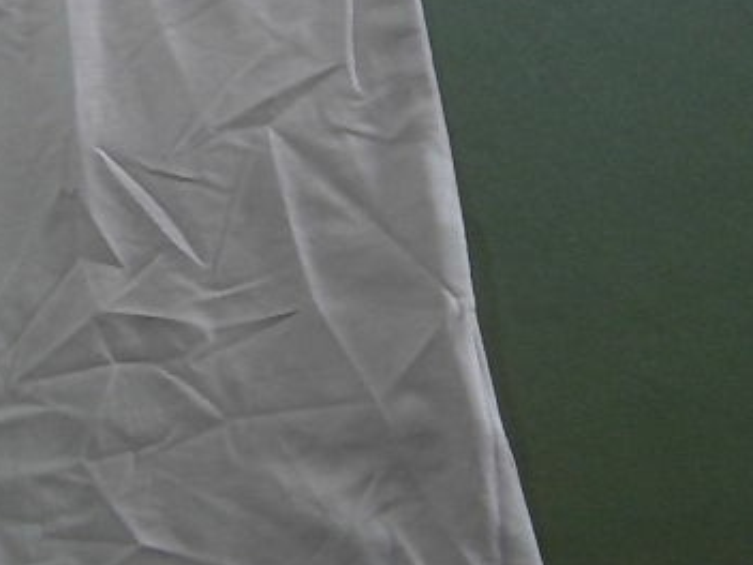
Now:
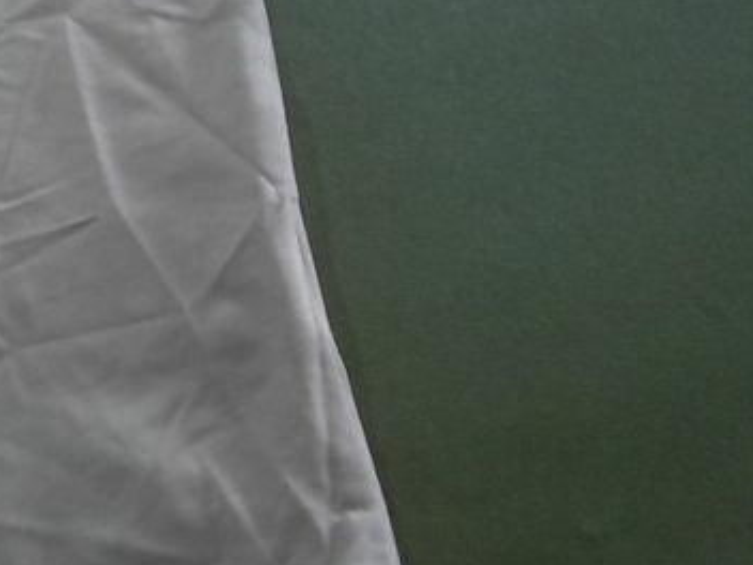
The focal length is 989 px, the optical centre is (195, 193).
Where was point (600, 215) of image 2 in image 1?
[743, 342]
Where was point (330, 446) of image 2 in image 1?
[501, 527]
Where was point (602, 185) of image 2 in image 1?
[747, 315]
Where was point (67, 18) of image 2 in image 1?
[269, 129]
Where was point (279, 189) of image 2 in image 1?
[460, 301]
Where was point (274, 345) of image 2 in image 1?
[453, 435]
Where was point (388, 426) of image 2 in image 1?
[550, 512]
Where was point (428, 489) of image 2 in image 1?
out of view
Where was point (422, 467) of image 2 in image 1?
[579, 549]
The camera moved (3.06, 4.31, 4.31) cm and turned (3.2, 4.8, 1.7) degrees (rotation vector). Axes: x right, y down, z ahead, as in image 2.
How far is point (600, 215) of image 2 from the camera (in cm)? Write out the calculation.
Same point in image 1: (743, 342)
Lens distortion: small
Corrected for the turn = (743, 342) rotated by (-3.2, -4.8, -1.7) degrees = (649, 377)
Disparity in y = 377 - 215 = 162 px
Pixels from centre = 377 - 193 = 184 px
Depth = (focal length · move down - pixels from centre · move ahead) / disparity = (989 · 4.31 - 184 · 4.31) / 162 = (4262.59 - 793.04) / 162 = 3469.55 / 162 = 21.4 cm
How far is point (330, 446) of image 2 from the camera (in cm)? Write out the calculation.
Same point in image 1: (501, 527)
Lens distortion: small
Corrected for the turn = (501, 527) rotated by (-3.2, -4.8, -1.7) degrees = (428, 573)
Disparity in y = 573 - 446 = 127 px
Pixels from centre = 573 - 193 = 380 px
Depth = (focal length · move down - pixels from centre · move ahead) / disparity = (989 · 4.31 - 380 · 4.31) / 127 = (4262.59 - 1637.8) / 127 = 2624.79 / 127 = 20.7 cm
